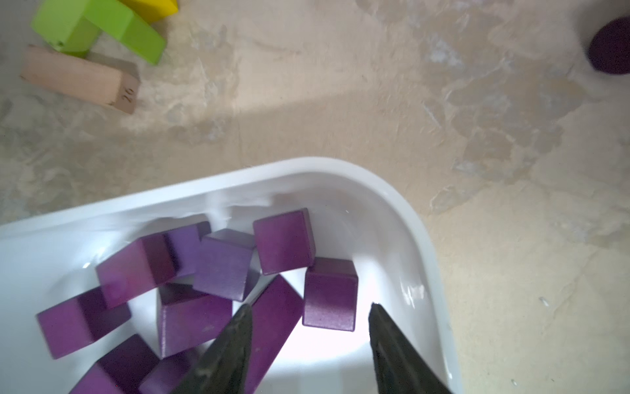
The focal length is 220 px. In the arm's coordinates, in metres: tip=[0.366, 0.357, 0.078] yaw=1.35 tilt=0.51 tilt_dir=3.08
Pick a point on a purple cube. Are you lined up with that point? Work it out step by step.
Purple cube: pixel (79, 320)
Spot straight below the gripper: (317, 295)
Error right in the image: about -0.146 m
Error up in the image: about -0.020 m
Image right, in the arm's axes = (cos(yaw), sin(yaw)) = (cos(1.35), sin(1.35)) = (0.219, 0.976)
Image up, in the arm's axes = (-sin(yaw), cos(yaw)) = (-0.976, 0.219)
Move = error right * image right + error up * image up = -0.146 * (0.219, 0.976) + (-0.020) * (-0.976, 0.219) = (-0.012, -0.147) m
New position = tip + move = (0.366, 0.357) + (-0.012, -0.147) = (0.354, 0.210) m
Distance to move = sqrt((-0.012)^2 + (-0.147)^2) = 0.147 m
Lined up (within 0.02 m)? 0.147 >= 0.02, so no
